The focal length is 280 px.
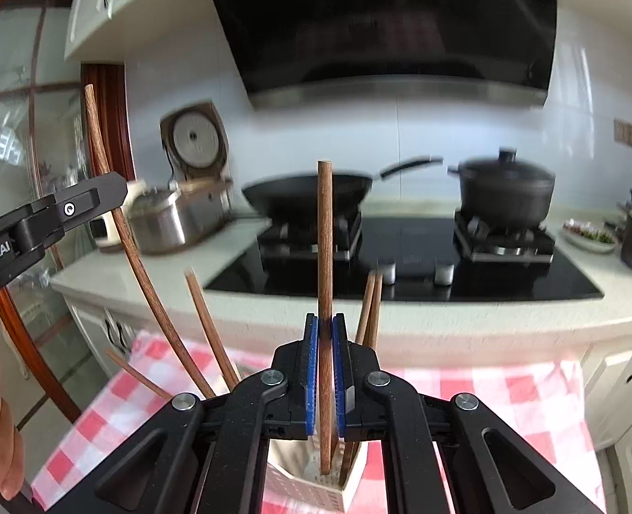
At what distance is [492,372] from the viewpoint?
360 millimetres

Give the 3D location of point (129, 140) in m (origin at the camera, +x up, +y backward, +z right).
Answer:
(0.547, -1.034, -0.888)

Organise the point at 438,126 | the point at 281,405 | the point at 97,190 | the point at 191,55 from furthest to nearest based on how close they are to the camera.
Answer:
the point at 191,55, the point at 438,126, the point at 97,190, the point at 281,405

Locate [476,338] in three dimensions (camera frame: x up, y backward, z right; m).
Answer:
(-0.115, -0.335, 0.223)

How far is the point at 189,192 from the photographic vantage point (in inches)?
28.33

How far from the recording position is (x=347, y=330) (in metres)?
0.390

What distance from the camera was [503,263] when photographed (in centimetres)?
48.4

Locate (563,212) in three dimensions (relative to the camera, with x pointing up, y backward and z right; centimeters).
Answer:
(15.3, -69.3, 86.1)

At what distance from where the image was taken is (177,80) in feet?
2.835

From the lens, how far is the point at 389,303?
16.88 inches

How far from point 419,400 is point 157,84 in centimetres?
132.6

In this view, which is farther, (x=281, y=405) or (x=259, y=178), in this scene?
(x=259, y=178)

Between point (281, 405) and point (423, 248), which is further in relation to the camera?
point (423, 248)

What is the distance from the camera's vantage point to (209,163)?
0.897m

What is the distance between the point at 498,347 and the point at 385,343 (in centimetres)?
17.2

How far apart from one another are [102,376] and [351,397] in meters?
2.031

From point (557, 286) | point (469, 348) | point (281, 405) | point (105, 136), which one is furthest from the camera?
point (105, 136)

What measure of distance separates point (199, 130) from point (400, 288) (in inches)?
31.59

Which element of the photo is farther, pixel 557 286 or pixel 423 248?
pixel 423 248

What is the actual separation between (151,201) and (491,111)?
1.034 m

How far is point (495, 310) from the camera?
14.46 inches

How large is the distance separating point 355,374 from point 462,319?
0.353 meters

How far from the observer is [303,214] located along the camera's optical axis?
0.577m
